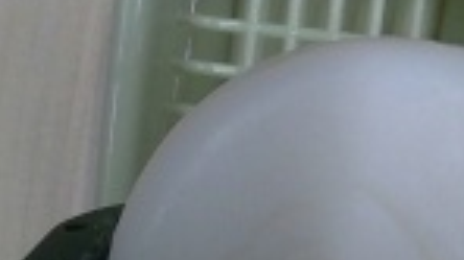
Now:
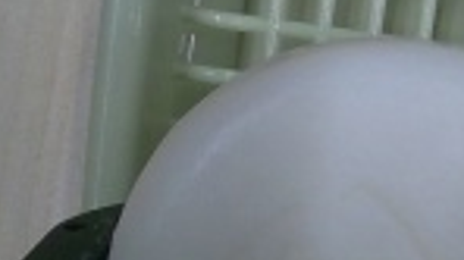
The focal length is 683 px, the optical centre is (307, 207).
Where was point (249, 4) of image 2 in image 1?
[236, 10]
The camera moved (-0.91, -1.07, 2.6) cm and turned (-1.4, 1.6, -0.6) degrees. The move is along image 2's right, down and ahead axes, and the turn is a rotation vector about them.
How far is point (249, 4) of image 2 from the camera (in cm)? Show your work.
Match in image 1: (236, 10)
Lens distortion: small
Without the rotation = (236, 10) rotated by (1.4, -1.6, 0.6) degrees = (218, -10)
Shift in x = 218 - 249 = -31 px
Pixels from centre = 218 - 307 = -89 px
Depth = (focal length * move right - pixels from centre * move ahead) / shift = (683 * (-0.91) - (-89) * 2.6) / (-31) = (-621.53 - (-231.4)) / (-31) = -390.13 / (-31) = 12.6 cm
